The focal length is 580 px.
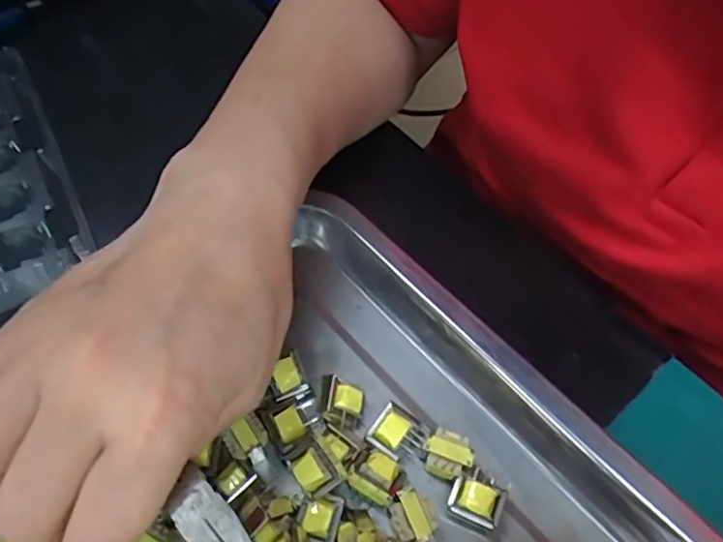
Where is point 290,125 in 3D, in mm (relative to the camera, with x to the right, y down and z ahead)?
(-28, -58, 232)

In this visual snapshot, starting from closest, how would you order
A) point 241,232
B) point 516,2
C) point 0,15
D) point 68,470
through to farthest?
1. point 68,470
2. point 241,232
3. point 516,2
4. point 0,15

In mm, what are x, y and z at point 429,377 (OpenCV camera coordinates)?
(31, 49, 266)

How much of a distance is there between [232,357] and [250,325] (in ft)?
0.044

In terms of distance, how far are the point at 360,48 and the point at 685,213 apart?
0.539 feet

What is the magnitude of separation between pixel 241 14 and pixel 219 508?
0.449 metres

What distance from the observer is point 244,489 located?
220 millimetres

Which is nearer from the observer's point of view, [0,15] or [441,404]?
[441,404]

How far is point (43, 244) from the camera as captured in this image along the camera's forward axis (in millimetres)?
278

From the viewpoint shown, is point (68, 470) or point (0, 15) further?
point (0, 15)

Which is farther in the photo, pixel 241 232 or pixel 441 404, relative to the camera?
pixel 441 404

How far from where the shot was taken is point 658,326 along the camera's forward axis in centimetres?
32.7

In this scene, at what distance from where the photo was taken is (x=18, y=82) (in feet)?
1.100

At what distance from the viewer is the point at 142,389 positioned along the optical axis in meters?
0.154

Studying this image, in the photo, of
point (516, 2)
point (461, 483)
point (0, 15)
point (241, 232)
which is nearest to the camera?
point (241, 232)

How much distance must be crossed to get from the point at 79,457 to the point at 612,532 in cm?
19.2

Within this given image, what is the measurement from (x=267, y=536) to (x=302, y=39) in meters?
0.212

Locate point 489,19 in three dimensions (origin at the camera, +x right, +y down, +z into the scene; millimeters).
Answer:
(57, -113, 265)

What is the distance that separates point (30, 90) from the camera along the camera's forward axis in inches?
13.41

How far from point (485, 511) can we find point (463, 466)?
0.018m

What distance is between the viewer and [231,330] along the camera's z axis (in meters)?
0.177

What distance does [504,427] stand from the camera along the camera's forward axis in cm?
24.9

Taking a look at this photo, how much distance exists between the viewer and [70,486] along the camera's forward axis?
15.2cm
